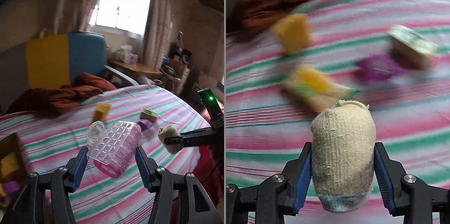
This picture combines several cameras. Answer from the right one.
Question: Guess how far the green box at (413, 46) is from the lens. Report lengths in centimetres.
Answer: 20.7

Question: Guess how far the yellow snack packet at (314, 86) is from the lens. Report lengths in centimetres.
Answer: 22.4

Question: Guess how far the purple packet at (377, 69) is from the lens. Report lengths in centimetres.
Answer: 20.5

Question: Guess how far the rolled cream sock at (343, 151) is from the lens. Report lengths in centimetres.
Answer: 9.0

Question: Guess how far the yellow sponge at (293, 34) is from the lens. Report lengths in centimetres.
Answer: 25.0

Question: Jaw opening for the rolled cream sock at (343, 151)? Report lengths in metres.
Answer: 0.038

